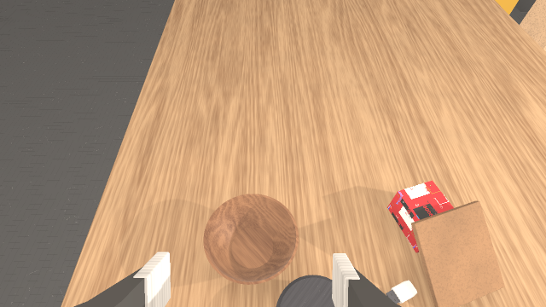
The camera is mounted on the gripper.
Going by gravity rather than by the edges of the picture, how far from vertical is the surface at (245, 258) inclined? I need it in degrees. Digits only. 90
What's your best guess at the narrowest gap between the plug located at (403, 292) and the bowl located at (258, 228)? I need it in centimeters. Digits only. 11.7
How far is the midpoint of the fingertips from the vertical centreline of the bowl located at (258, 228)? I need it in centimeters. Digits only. 10.4
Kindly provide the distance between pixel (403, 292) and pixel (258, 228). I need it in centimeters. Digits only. 18.5
